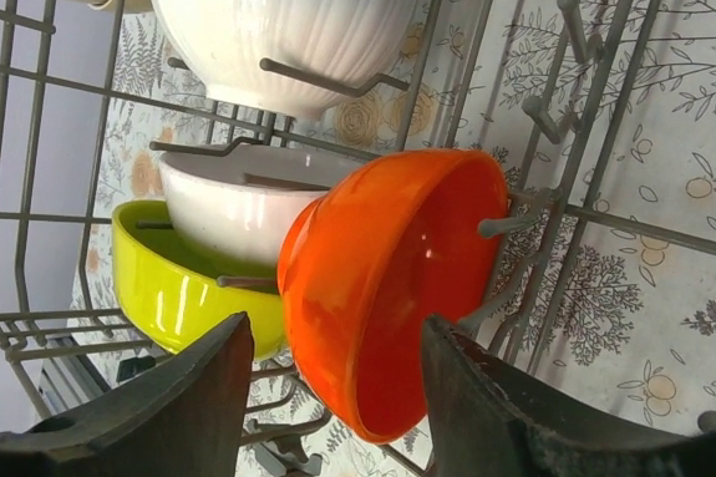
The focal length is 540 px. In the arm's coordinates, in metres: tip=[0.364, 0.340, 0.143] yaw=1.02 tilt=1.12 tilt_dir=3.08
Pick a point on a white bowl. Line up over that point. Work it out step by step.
White bowl: pixel (304, 8)
Where the gripper would land: (353, 321)
Gap right in the image: about -0.037 m
Gap up in the image: about 0.111 m
Image right, in the arm's axes = (cos(yaw), sin(yaw)) = (cos(1.02), sin(1.02)) = (0.523, 0.852)
Image up, in the arm's axes = (-sin(yaw), cos(yaw)) = (-0.852, 0.523)
Move = gap right * image right + gap up * image up = -0.037 * (0.523, 0.852) + 0.111 * (-0.852, 0.523) = (-0.114, 0.027) m
Target = tip + move = (0.364, 0.340) + (-0.114, 0.027) = (0.250, 0.367) m
Length of the move = sqrt((-0.114)^2 + 0.027^2) = 0.117 m
Lined up before moving (within 0.02 m)? 0.117 >= 0.02, so no
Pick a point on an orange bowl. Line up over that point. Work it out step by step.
Orange bowl: pixel (385, 262)
Where the gripper would land: (353, 321)
Gap right in the image: about 0.008 m
Gap up in the image: about 0.017 m
Image right, in the arm's axes = (cos(yaw), sin(yaw)) = (cos(1.02), sin(1.02)) = (0.523, 0.852)
Image up, in the arm's axes = (-sin(yaw), cos(yaw)) = (-0.852, 0.523)
Move = gap right * image right + gap up * image up = 0.008 * (0.523, 0.852) + 0.017 * (-0.852, 0.523) = (-0.010, 0.016) m
Target = tip + move = (0.364, 0.340) + (-0.010, 0.016) = (0.354, 0.356) m
Length of the move = sqrt((-0.010)^2 + 0.016^2) = 0.019 m
Lined up before moving (within 0.02 m)? 0.019 < 0.02, so yes
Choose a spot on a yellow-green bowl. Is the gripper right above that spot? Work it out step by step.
Yellow-green bowl: pixel (172, 299)
Where the gripper would land: (353, 321)
Gap right in the image: about -0.102 m
Gap up in the image: about 0.004 m
Image right, in the arm's axes = (cos(yaw), sin(yaw)) = (cos(1.02), sin(1.02)) = (0.523, 0.852)
Image up, in the arm's axes = (-sin(yaw), cos(yaw)) = (-0.852, 0.523)
Move = gap right * image right + gap up * image up = -0.102 * (0.523, 0.852) + 0.004 * (-0.852, 0.523) = (-0.057, -0.085) m
Target = tip + move = (0.364, 0.340) + (-0.057, -0.085) = (0.307, 0.255) m
Length of the move = sqrt((-0.057)^2 + (-0.085)^2) = 0.102 m
Lined up (within 0.02 m)? 0.102 >= 0.02, so no
